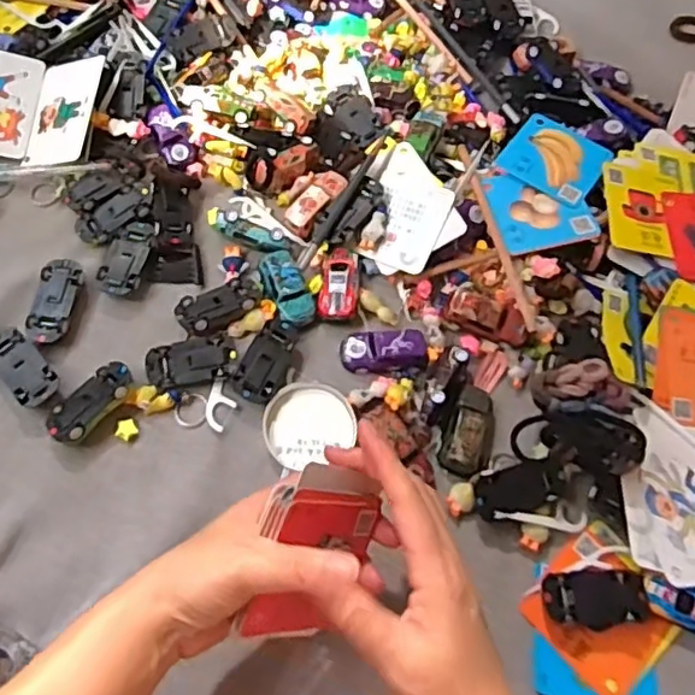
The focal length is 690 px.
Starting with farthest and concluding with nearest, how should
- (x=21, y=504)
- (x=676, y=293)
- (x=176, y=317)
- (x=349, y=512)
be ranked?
1. (x=676, y=293)
2. (x=176, y=317)
3. (x=21, y=504)
4. (x=349, y=512)

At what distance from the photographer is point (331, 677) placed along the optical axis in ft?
1.519

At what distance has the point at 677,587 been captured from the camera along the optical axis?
48.8 cm

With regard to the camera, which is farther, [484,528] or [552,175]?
[552,175]

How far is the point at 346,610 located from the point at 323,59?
1.605 ft

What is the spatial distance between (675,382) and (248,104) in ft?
1.300

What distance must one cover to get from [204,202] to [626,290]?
346mm

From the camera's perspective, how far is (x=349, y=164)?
0.565 metres

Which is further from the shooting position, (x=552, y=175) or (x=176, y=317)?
(x=552, y=175)

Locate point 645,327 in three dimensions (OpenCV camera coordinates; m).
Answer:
(0.223, -0.021, 0.566)

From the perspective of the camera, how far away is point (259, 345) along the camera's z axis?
0.506m

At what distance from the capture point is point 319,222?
21.77 inches

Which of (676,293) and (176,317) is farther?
(676,293)

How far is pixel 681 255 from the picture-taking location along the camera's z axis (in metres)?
0.583

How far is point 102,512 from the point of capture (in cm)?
46.6

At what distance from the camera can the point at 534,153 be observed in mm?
592

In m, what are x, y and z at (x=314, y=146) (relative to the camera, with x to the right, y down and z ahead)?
(-0.029, -0.173, 0.574)

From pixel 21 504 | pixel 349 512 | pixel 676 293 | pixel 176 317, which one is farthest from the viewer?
pixel 676 293

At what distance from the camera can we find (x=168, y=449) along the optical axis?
479 millimetres

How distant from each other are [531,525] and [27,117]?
20.16 inches

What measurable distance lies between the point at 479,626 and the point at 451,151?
39.0 cm

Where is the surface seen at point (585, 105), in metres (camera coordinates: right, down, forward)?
(0.217, -0.225, 0.640)

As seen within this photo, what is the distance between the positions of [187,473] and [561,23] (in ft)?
1.906
